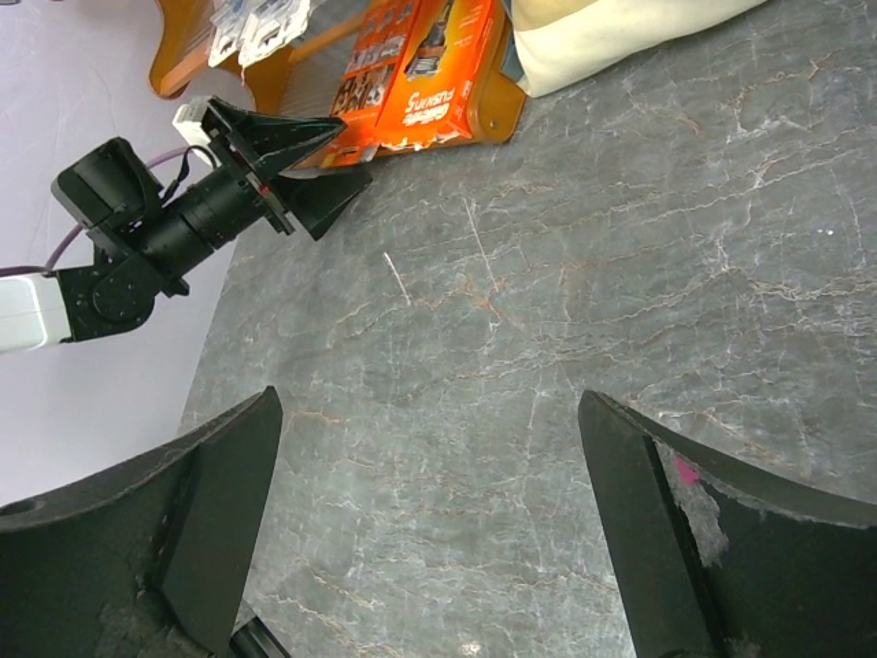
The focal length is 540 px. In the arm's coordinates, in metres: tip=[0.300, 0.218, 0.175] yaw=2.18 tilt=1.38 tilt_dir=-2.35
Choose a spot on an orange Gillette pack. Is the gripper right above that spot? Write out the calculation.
Orange Gillette pack: pixel (366, 82)
Going straight down, the gripper lands at: (665, 475)
Error right in the picture ≈ -0.178 m
Error up in the picture ≈ 0.365 m
Picture right, in the arm's axes = (cos(yaw), sin(yaw)) = (cos(2.18), sin(2.18)) = (-0.572, 0.820)
Picture up, in the arm's axes = (-sin(yaw), cos(yaw)) = (-0.820, -0.572)
Move = error right × picture right + error up × picture up = -0.178 × (-0.572, 0.820) + 0.365 × (-0.820, -0.572) = (-0.197, -0.355) m
New position = tip + move = (0.300, 0.218) + (-0.197, -0.355) = (0.103, -0.137) m
Distance to move = √((-0.197)² + (-0.355)²) = 0.406 m
Lined up (within 0.02 m)? 0.406 ≥ 0.02, so no
